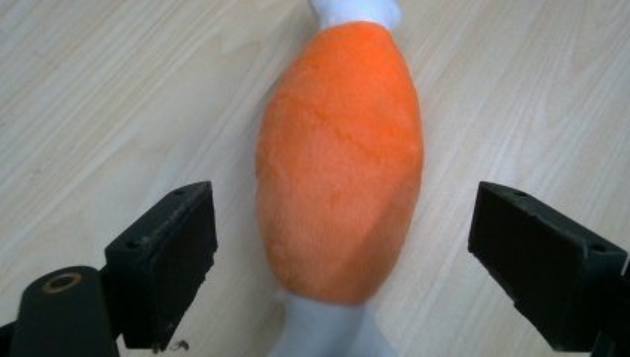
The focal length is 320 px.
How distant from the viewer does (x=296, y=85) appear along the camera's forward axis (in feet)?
0.460

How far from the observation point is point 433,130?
184 millimetres

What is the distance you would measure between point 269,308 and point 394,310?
0.207 ft

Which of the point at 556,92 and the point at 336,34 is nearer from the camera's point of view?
the point at 336,34

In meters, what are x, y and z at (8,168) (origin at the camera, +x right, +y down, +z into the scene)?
(-0.163, -0.005, 0.170)

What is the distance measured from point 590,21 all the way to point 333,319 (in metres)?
0.240

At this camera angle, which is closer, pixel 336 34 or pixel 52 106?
pixel 336 34

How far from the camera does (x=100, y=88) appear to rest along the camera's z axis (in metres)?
0.181

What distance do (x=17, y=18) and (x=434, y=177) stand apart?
0.257 meters

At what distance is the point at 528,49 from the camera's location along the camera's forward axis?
19.7cm

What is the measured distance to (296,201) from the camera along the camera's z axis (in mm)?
127

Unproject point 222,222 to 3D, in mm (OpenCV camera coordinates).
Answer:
(-49, 23, 169)

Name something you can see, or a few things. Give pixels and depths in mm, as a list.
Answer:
- toy (341, 159): 126 mm

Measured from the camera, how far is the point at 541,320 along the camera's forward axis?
7.3cm

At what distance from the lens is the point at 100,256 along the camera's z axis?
0.163 metres

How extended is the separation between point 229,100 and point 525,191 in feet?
0.569

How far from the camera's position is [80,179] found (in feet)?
0.558

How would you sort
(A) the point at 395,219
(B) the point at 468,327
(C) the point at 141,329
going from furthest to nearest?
(B) the point at 468,327, (A) the point at 395,219, (C) the point at 141,329
